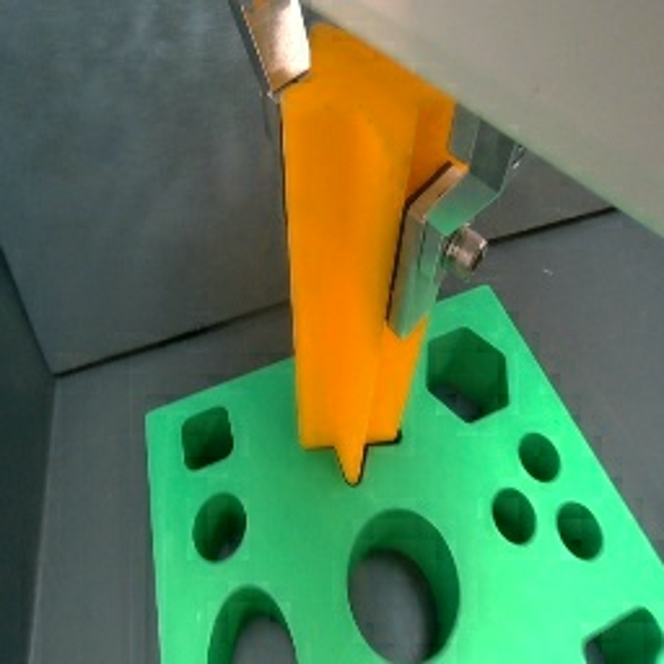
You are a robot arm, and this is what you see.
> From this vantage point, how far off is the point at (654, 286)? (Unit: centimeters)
34.4 cm.
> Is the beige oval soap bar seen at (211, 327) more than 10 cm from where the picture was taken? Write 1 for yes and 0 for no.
Not in this picture.
